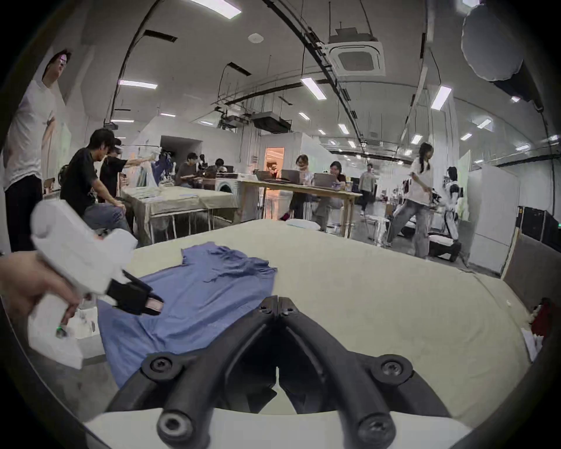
[INFO] farther from viewpoint the point at <332, 105> vs the point at <247, 202>: The point at <332, 105>
[INFO] camera distance the point at <404, 170> minus the point at <301, 247>: 5.8 m
[INFO] lens-to-point at <330, 327> distance: 0.3 m
[INFO] d(the point at <301, 247>, the point at <247, 202>): 2.1 m
[INFO] greater camera distance (the point at <344, 189>, the point at <280, 241>): The point at <344, 189>
[INFO] distance the point at <344, 189> to the point at <404, 170>: 7.4 m
